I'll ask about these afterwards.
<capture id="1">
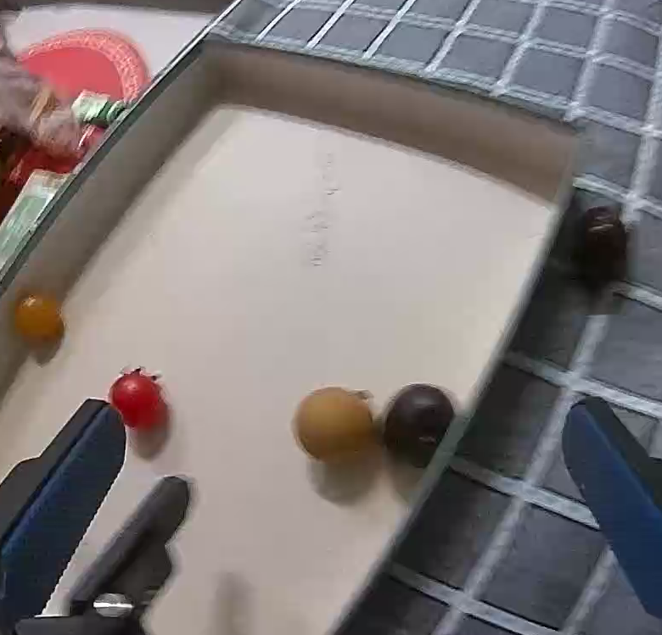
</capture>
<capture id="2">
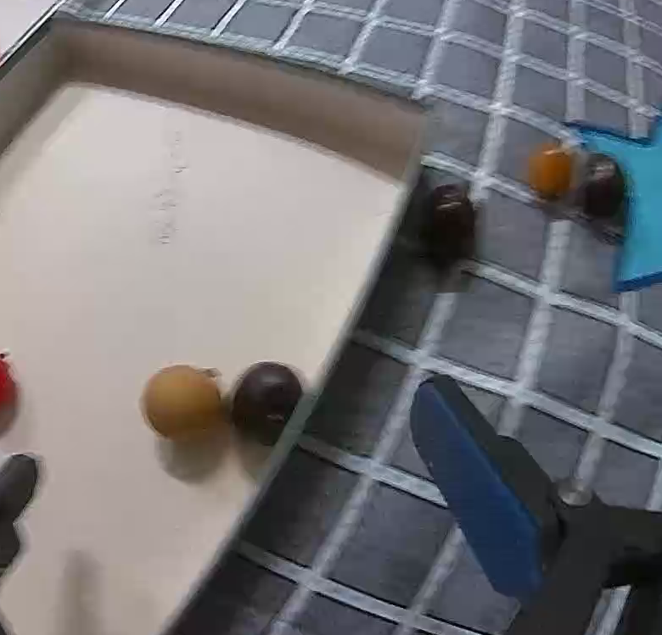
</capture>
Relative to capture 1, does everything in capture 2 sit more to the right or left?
Left.
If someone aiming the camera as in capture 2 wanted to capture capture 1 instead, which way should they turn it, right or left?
Left.
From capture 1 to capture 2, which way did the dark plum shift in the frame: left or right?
Left.
